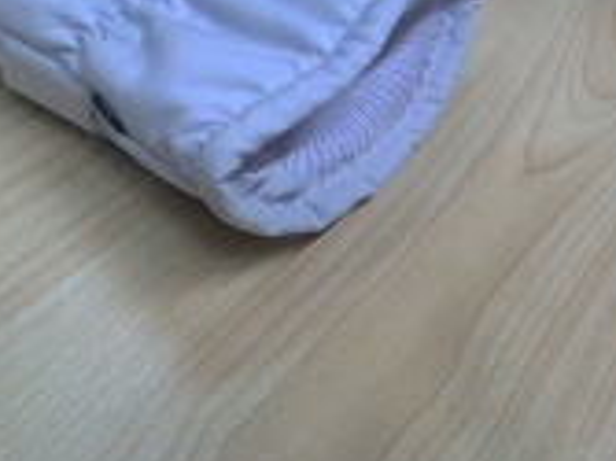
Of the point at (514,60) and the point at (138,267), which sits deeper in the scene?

point at (514,60)

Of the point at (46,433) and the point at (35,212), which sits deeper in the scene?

point at (35,212)

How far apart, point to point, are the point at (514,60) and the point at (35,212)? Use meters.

0.150

